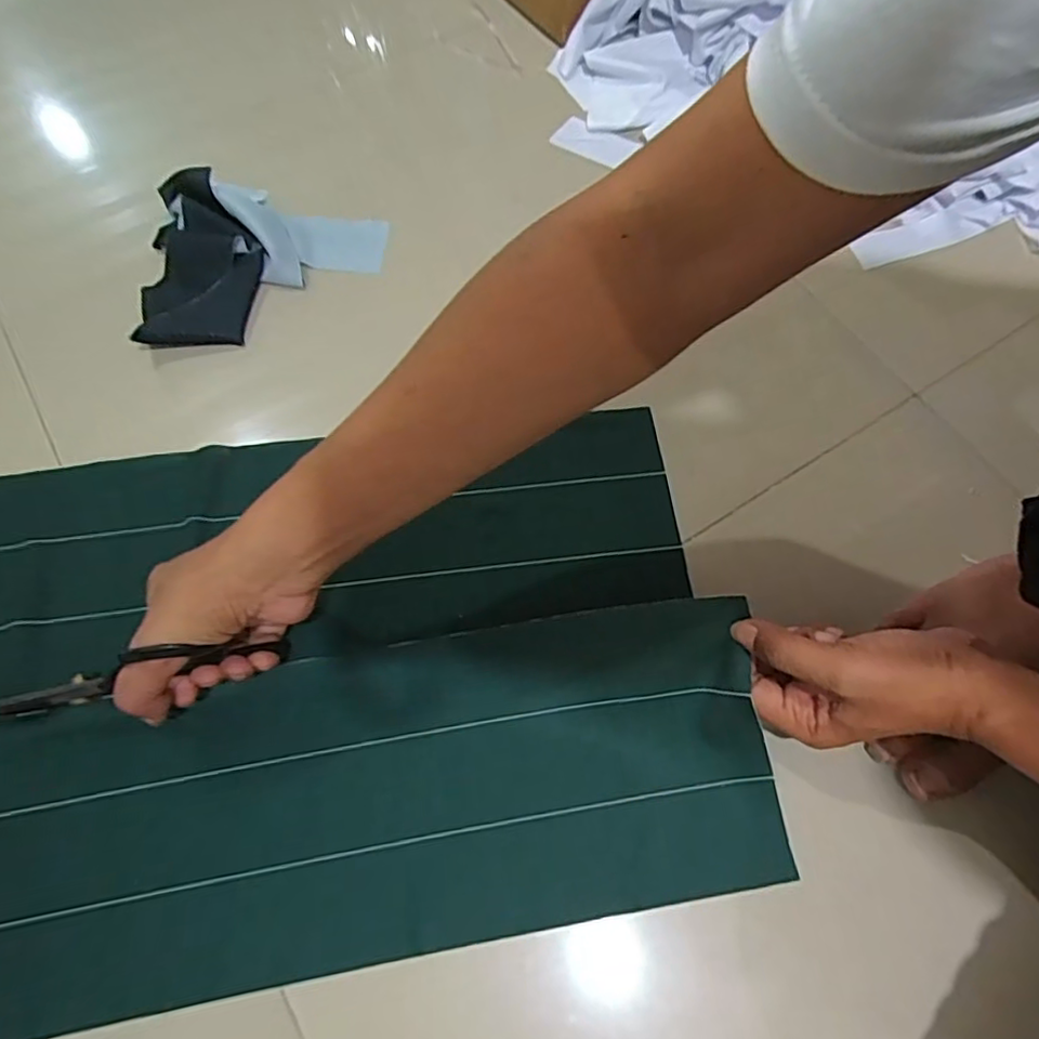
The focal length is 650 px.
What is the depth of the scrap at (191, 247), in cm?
53.7
